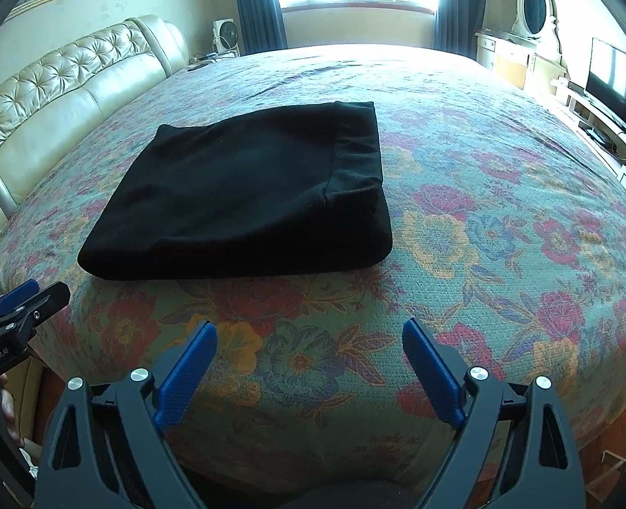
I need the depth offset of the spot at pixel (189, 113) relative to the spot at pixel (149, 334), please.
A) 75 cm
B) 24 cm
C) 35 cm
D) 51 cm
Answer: C
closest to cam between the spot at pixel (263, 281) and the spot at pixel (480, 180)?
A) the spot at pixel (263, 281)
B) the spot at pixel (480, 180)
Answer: A
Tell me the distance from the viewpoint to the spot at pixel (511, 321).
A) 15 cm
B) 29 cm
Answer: A
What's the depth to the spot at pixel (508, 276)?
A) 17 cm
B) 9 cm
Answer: A
